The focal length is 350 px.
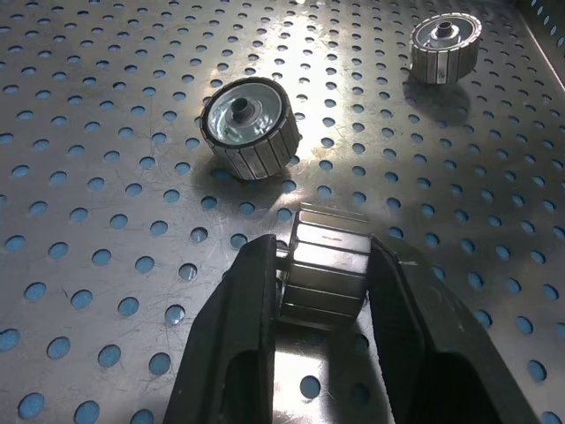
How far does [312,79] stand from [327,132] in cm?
4.1

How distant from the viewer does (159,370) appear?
9.9cm

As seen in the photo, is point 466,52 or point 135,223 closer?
point 135,223

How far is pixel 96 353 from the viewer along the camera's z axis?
0.100 meters

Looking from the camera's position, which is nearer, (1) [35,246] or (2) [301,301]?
(2) [301,301]

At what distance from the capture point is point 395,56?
0.690 ft

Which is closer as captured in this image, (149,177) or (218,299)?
(218,299)

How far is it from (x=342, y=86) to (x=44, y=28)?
167 mm

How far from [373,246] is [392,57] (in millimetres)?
163

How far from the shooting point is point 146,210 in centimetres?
12.9

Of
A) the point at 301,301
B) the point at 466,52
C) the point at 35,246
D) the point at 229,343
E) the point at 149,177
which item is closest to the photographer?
the point at 229,343

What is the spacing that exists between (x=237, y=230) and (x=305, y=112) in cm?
7.6

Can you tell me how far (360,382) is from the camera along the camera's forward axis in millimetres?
103

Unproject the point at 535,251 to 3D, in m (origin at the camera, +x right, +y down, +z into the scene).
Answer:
(0.101, 0.015, 0.137)

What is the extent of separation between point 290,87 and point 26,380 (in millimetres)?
161

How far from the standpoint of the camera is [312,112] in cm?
17.2

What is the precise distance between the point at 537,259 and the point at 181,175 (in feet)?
0.477

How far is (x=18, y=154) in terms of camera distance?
13.7 centimetres

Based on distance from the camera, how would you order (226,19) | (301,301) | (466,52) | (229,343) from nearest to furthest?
(229,343) → (301,301) → (466,52) → (226,19)

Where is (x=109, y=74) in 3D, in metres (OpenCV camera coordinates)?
(-0.088, -0.070, 0.171)

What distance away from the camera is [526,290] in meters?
0.126

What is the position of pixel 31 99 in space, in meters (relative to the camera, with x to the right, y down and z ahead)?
(-0.115, -0.053, 0.155)

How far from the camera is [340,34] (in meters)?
0.219
